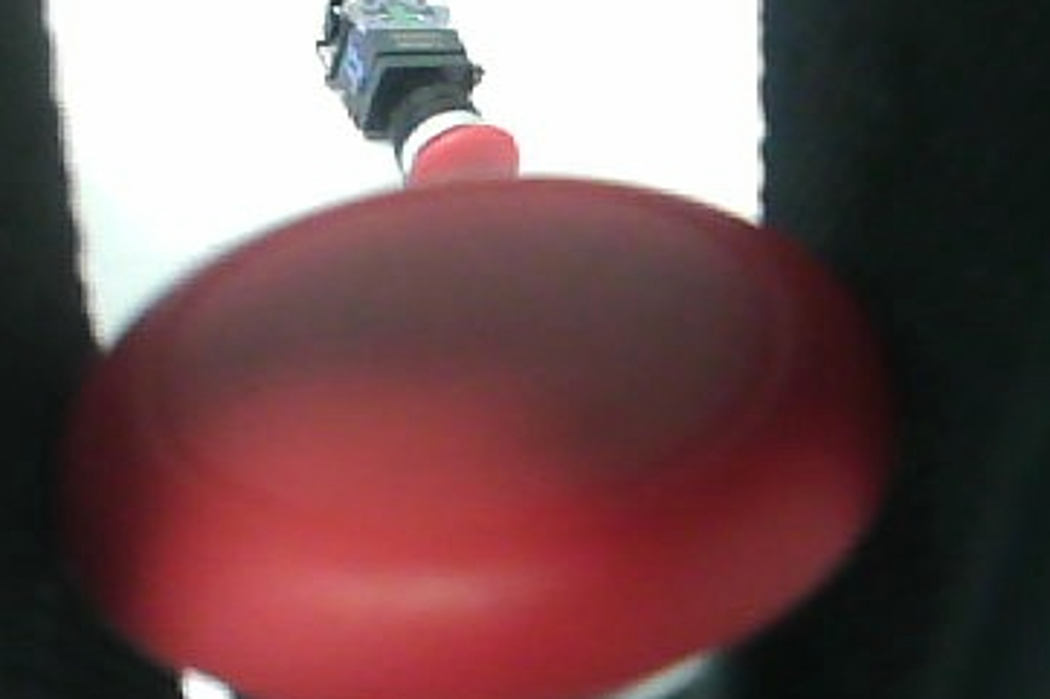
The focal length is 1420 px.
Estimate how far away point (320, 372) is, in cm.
6.1
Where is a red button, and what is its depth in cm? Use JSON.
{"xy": [471, 453], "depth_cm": 5.7}
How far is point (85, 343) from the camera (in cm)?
7.0
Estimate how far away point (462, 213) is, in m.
0.068
